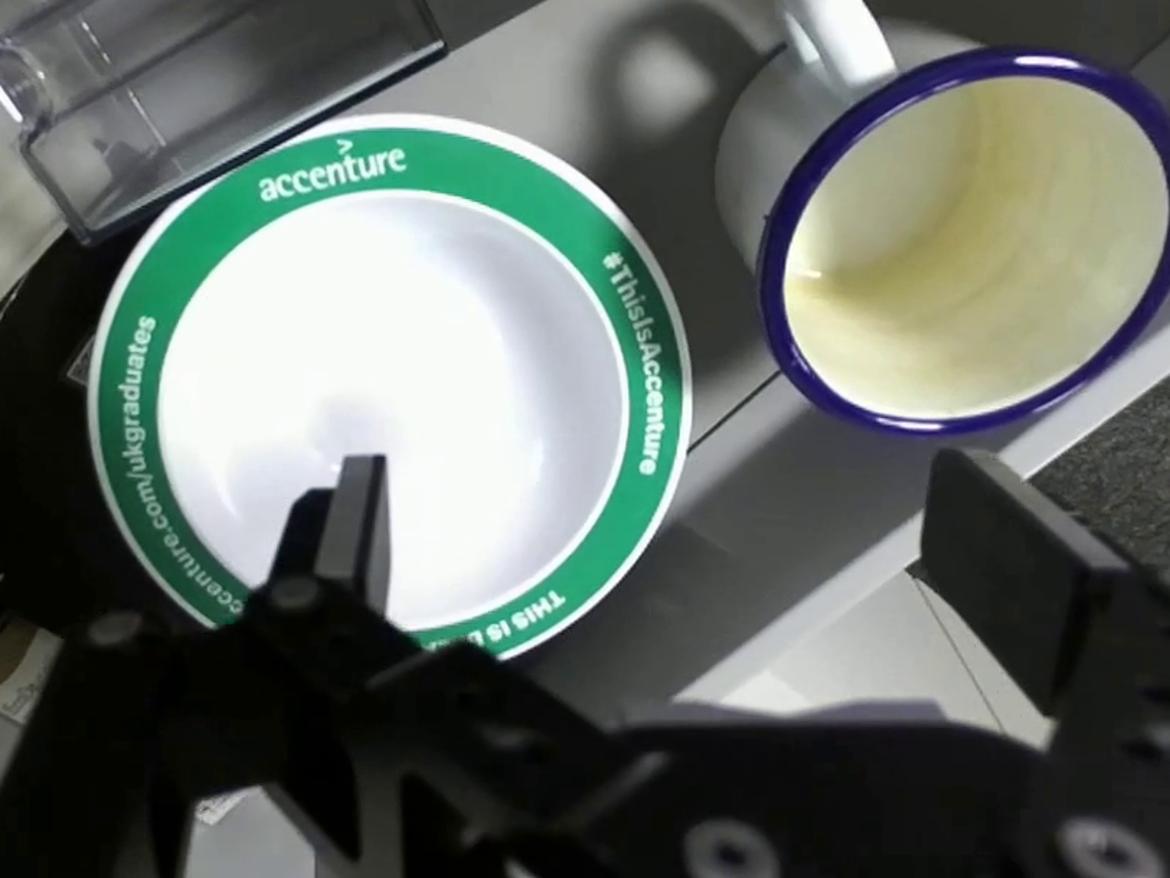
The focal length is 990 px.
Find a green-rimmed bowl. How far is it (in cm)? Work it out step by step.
Pixel: (411, 388)
Endpoints: (94, 345), (689, 412)
Size in pixels = √((689 - 94)² + (412 - 345)²) = 599 px
Physical size ≈ 16.3 cm
Distance from the camera = focal length × physical size / size in pixels = 990 × 16.3 / 599 = 26.9 cm
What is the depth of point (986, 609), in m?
0.14
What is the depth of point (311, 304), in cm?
26.9
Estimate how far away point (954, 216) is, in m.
0.29
